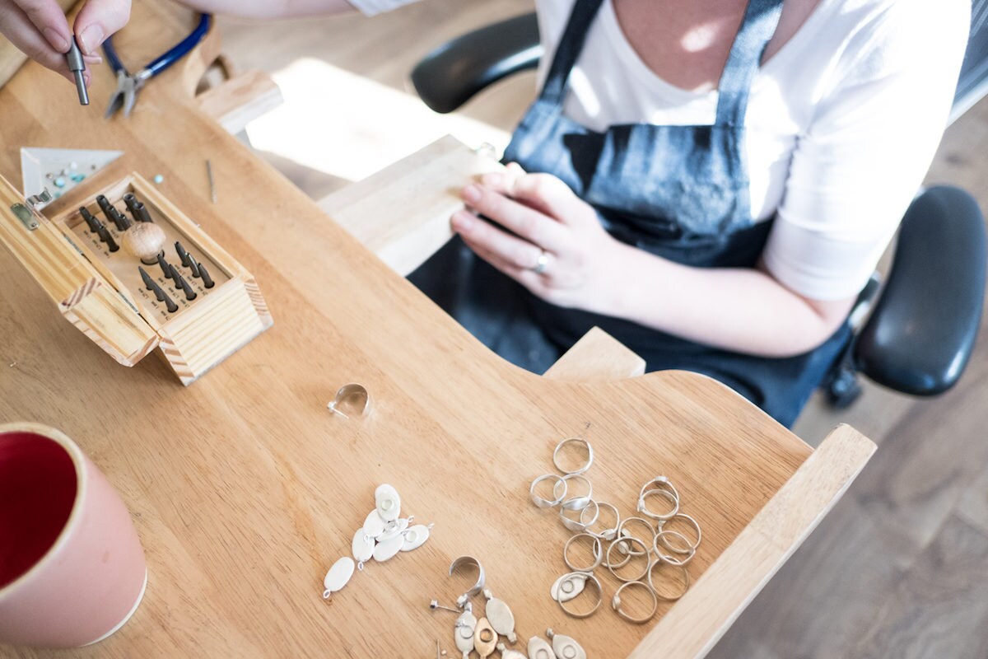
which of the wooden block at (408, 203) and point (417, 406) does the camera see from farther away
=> The wooden block at (408, 203).
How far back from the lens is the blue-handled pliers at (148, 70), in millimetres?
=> 716 millimetres.
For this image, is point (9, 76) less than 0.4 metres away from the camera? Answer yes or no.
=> No.
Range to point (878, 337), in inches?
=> 26.3 inches.
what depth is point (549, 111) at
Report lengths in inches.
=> 31.2 inches.
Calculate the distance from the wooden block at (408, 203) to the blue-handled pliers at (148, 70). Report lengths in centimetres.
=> 22.8 centimetres.
